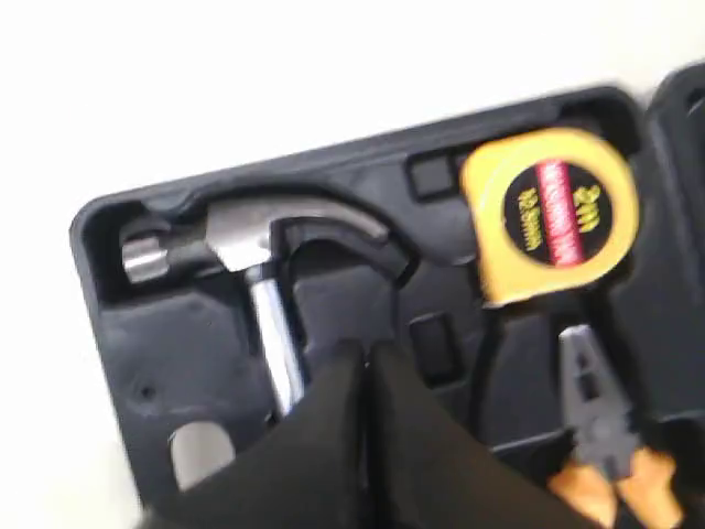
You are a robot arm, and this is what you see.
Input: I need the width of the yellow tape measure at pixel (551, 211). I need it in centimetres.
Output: 5.9cm
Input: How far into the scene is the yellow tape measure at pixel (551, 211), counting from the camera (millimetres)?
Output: 189mm
